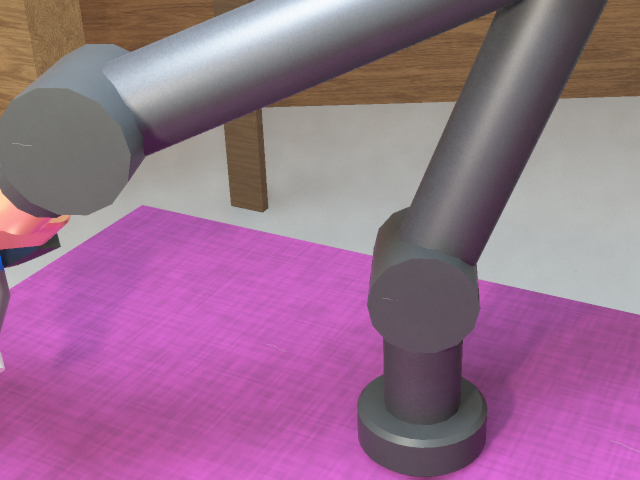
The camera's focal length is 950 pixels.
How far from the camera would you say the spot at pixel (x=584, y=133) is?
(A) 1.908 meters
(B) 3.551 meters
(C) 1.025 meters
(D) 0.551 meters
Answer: B
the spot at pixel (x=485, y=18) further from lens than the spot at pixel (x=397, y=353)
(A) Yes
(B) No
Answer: A
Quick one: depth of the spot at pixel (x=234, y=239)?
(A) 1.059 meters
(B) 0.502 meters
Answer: A
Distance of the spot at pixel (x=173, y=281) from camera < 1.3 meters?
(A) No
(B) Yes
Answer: B
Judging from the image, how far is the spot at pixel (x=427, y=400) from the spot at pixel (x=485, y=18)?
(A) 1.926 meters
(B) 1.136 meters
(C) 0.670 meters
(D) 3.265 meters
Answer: D
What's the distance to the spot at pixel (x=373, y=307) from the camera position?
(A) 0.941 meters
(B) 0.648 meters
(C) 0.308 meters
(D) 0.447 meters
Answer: B
